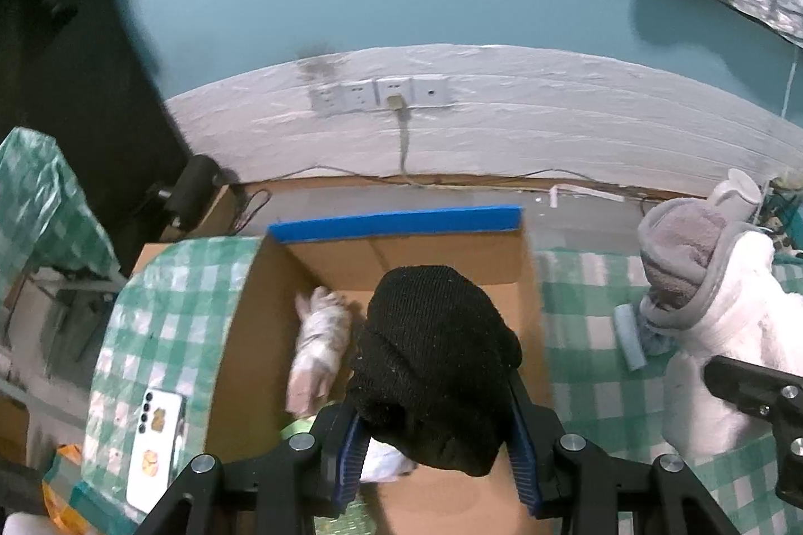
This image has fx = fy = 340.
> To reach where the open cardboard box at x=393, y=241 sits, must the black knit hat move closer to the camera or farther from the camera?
farther
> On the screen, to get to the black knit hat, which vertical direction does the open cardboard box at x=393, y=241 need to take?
down
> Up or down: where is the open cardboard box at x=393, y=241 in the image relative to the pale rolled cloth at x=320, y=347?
up
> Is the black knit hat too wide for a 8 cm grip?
No
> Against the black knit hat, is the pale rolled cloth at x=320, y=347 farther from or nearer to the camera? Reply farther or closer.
farther
